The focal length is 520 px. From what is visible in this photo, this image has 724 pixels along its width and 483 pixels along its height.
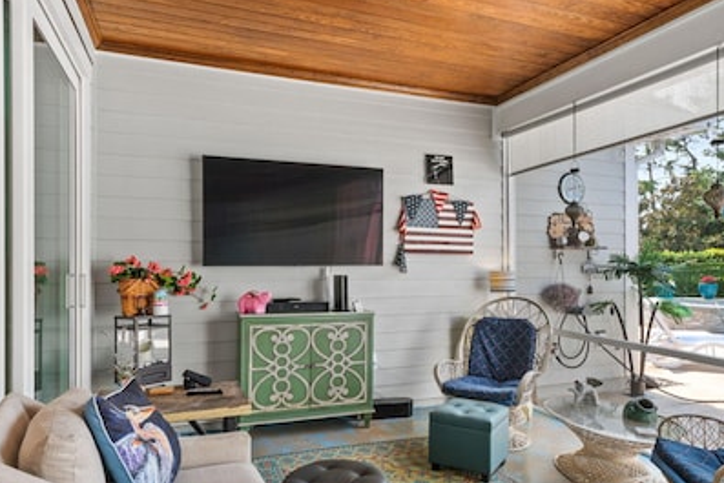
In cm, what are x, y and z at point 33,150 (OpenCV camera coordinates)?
(-142, -40, 232)

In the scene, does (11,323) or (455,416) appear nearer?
(11,323)

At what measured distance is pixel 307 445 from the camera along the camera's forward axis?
3715 millimetres

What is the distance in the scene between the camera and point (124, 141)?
12.8ft

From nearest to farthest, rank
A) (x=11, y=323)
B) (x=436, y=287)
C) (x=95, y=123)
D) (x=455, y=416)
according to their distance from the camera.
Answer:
(x=11, y=323), (x=455, y=416), (x=95, y=123), (x=436, y=287)

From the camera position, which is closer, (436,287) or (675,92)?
(675,92)

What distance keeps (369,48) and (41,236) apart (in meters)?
2.47

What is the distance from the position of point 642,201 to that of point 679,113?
2.49m

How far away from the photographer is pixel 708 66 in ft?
10.2

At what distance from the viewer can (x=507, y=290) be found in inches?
189

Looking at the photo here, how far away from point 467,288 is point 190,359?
8.10ft

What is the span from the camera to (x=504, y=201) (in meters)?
4.98

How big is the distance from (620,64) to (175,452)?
11.9 feet

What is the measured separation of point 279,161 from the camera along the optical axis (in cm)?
424

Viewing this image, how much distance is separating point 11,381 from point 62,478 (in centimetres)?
79

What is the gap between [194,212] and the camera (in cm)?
408

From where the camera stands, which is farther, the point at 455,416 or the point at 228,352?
the point at 228,352

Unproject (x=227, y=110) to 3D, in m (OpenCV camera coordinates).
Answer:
(-1.06, -1.04, 4.16)

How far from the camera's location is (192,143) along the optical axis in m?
4.07

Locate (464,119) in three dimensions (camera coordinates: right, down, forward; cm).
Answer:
(97, -116, 490)

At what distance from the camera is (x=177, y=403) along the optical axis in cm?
322

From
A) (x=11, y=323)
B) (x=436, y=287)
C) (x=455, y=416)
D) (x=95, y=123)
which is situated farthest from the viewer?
(x=436, y=287)

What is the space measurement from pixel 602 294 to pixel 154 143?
4436mm
